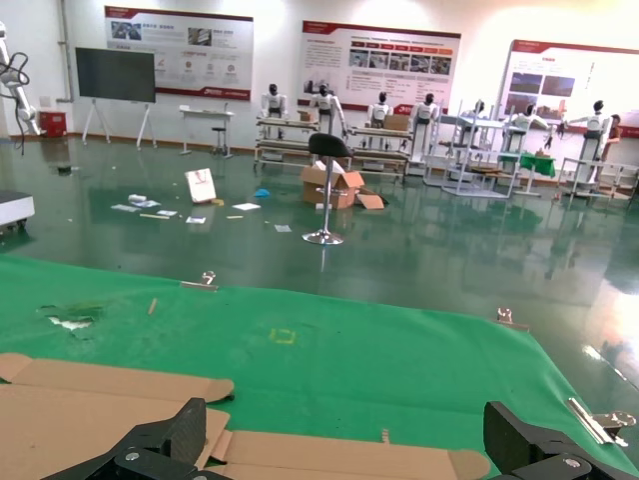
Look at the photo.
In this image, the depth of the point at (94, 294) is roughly seventy centimetres.
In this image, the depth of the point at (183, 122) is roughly five hundred seventy centimetres.
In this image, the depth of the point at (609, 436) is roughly fifty centimetres.
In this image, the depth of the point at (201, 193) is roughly four hundred four centimetres.
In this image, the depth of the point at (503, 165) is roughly five hundred twenty-six centimetres.
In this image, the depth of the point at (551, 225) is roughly four hundred fourteen centimetres.
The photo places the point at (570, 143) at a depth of five hundred ten centimetres.
